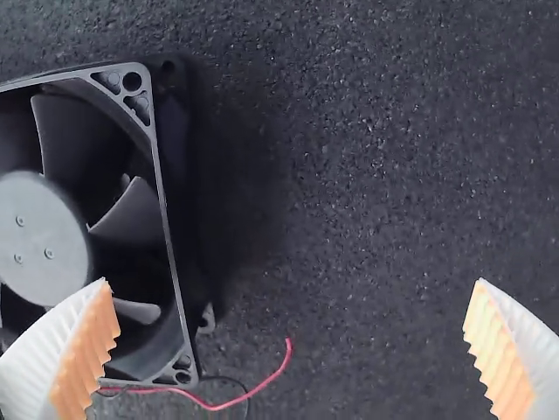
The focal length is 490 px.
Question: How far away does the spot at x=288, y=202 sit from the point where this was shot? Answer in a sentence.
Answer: The scene depth at the spot at x=288, y=202 is 14.2 centimeters.

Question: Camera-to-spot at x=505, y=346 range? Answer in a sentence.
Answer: The range from the camera to the spot at x=505, y=346 is 10.2 centimeters.

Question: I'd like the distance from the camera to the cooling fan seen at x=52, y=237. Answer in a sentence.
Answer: Measured from the camera, the cooling fan seen at x=52, y=237 is 11.7 centimeters away.

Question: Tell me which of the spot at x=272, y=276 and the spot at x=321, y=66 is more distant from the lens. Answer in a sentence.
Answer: Between the spot at x=272, y=276 and the spot at x=321, y=66, the greater distance from the camera belongs to the spot at x=272, y=276.

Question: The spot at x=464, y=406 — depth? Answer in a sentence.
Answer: The estimated depth of the spot at x=464, y=406 from the camera is 17.0 centimeters.

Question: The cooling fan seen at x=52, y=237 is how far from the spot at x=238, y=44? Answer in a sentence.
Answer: The cooling fan seen at x=52, y=237 lies at a distance from the spot at x=238, y=44 of about 7.4 centimeters.

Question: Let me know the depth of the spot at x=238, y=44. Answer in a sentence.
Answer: The camera's distance to the spot at x=238, y=44 comes out to 12.6 centimeters.

